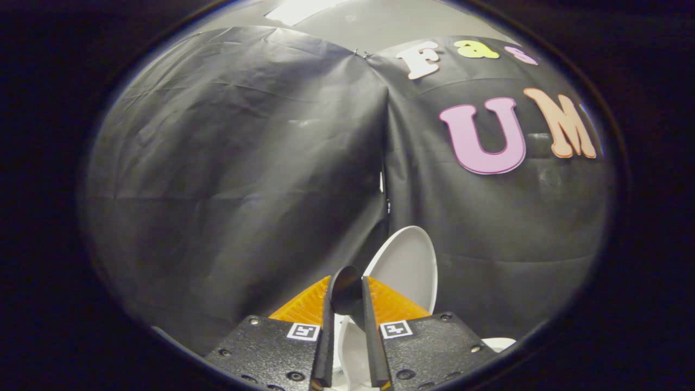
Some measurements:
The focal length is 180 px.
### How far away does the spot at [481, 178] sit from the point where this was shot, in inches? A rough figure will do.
16 inches

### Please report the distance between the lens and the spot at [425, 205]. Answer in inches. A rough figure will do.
20 inches

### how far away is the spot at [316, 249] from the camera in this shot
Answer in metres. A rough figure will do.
0.40 metres

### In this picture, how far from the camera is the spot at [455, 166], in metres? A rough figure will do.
0.47 metres

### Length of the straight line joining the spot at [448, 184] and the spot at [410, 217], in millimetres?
168 millimetres

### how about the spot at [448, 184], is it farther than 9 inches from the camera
yes

